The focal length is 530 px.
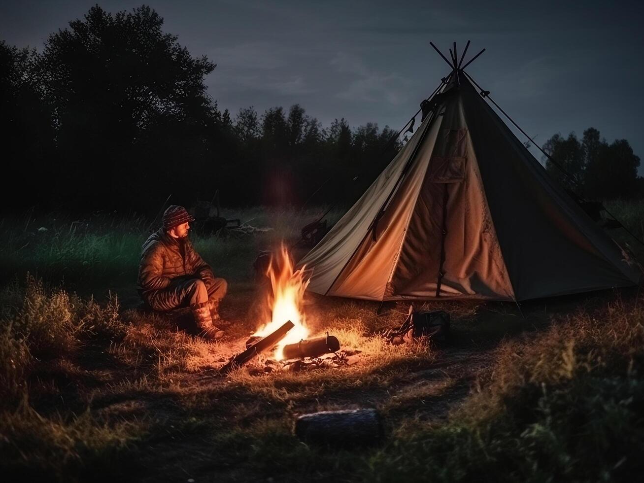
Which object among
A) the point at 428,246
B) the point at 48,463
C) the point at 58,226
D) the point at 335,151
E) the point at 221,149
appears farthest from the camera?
the point at 335,151

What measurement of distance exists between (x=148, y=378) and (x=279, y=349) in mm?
1162

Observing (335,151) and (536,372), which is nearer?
(536,372)

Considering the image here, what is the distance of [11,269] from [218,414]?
518 centimetres

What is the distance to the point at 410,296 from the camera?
6.02m

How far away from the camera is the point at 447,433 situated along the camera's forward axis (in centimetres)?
286

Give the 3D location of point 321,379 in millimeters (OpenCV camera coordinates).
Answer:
(-3, 1084, 4135)

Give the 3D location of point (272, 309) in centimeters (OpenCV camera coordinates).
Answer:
(-53, 73, 563)

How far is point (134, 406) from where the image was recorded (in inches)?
143

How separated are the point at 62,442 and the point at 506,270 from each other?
454cm

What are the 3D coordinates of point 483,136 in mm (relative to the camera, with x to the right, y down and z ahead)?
(1983, -1294, 6423)

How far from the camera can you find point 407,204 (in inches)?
247

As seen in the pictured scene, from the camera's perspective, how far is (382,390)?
3925 mm

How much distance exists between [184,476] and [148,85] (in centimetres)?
1722

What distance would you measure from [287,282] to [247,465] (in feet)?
9.77

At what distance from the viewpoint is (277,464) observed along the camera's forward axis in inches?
111

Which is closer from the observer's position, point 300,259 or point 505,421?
point 505,421

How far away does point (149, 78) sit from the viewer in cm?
1765

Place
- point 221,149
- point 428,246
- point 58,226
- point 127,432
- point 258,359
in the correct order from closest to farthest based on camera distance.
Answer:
point 127,432, point 258,359, point 428,246, point 58,226, point 221,149

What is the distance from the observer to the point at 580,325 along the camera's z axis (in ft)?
14.2

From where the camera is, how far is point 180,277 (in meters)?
5.68

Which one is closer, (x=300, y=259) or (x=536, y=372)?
(x=536, y=372)

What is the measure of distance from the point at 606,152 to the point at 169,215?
23807mm
